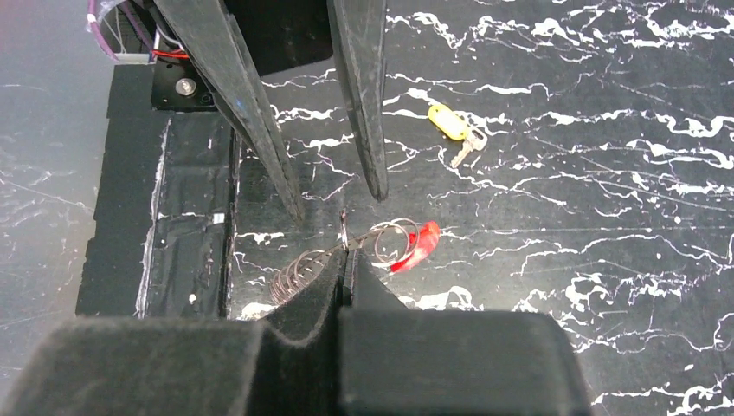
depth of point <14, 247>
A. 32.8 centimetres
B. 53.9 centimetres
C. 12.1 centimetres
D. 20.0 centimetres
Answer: A. 32.8 centimetres
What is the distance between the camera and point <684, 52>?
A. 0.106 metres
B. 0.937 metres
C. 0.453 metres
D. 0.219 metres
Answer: C. 0.453 metres
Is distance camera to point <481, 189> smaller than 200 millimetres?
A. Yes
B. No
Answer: B. No
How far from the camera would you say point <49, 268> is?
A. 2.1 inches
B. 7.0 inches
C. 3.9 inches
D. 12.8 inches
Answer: D. 12.8 inches
